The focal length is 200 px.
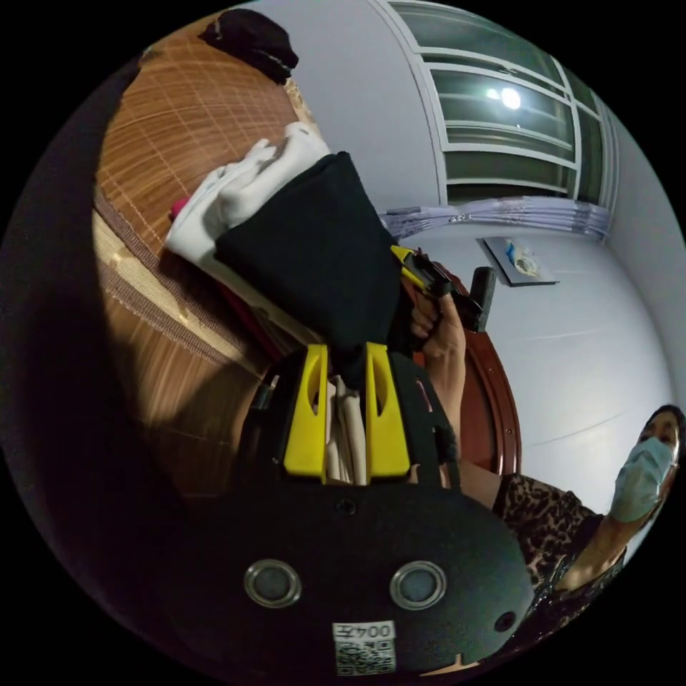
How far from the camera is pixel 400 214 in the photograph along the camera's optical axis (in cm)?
133.0

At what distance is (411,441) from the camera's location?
69mm

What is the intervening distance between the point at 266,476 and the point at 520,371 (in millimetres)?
1258

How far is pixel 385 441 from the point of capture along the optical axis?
0.230ft

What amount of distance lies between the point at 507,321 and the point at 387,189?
132.0 cm

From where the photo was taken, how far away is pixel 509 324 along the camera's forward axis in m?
0.999

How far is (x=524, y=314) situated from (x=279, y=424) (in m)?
1.517

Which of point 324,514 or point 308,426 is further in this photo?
point 308,426

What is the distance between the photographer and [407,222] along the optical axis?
1383mm

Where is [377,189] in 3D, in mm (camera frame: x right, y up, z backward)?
(258, 1272, -1288)

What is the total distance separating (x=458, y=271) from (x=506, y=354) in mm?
738

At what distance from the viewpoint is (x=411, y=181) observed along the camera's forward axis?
1208 mm

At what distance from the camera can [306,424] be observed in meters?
0.076

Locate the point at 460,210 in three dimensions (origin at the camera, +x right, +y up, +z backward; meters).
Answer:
(0.944, 1.138, -1.254)

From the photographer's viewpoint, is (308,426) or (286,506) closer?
(286,506)

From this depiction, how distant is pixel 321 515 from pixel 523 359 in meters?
1.305

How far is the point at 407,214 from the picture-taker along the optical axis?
4.335 ft

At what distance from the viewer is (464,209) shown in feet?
4.075

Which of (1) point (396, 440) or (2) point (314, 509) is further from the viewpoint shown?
(1) point (396, 440)

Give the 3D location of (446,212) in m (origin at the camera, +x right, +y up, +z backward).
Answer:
(0.821, 1.103, -1.280)
